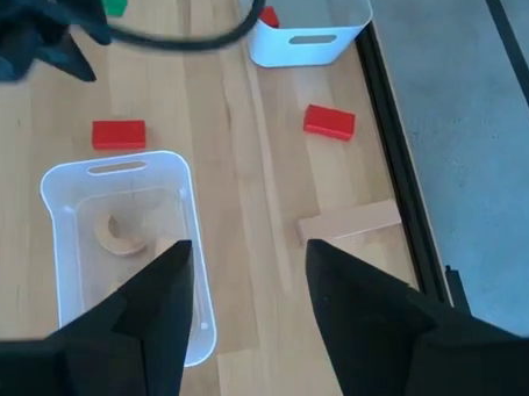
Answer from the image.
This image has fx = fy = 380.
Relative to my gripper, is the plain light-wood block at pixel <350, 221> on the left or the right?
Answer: Right
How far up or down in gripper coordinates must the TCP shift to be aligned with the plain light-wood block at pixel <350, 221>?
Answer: 128 mm down
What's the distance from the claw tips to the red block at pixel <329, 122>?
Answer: 398 mm
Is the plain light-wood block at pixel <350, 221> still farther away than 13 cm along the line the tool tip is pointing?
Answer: Yes
